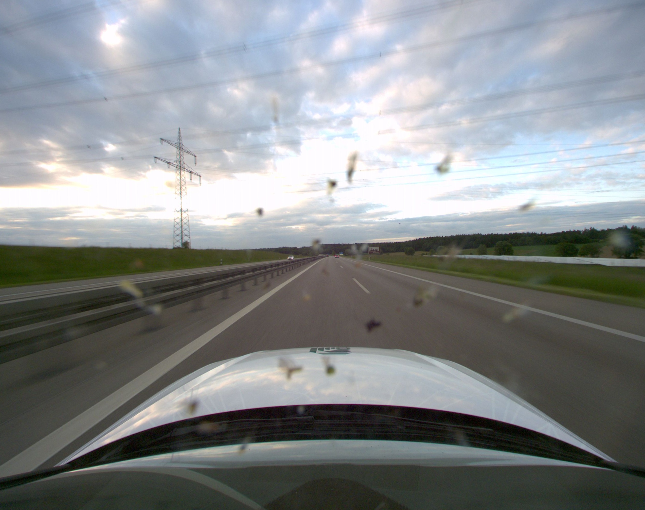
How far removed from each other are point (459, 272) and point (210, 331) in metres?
17.9

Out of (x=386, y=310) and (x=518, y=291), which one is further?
(x=518, y=291)

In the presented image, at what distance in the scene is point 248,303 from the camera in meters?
8.01

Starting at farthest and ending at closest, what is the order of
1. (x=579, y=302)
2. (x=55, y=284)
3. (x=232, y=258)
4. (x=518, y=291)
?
(x=232, y=258), (x=55, y=284), (x=518, y=291), (x=579, y=302)

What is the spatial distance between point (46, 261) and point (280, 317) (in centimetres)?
2858

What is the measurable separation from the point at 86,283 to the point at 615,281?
2820 cm

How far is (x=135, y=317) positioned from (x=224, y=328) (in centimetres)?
158

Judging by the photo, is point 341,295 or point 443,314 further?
point 341,295

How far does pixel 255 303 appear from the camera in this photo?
314 inches

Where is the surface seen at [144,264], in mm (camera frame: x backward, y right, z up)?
(-32189, -22617, -1141)

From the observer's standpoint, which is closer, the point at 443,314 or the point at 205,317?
the point at 443,314

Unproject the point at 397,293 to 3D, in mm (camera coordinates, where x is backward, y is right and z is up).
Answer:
(-9539, 2894, -1445)

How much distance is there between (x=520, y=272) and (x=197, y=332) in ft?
54.2

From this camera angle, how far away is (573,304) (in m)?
7.14

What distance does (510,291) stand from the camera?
970cm

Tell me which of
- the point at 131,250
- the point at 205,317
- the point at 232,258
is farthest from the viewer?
the point at 232,258

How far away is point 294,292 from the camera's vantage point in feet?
33.2

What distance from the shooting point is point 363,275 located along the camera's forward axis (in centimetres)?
1792

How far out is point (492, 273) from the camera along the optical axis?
52.3ft

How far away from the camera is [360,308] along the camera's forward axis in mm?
7036

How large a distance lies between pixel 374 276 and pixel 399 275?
6.60 feet

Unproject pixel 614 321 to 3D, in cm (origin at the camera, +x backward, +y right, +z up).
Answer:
(-533, 633, -144)

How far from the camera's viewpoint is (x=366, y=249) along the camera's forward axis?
63.6m
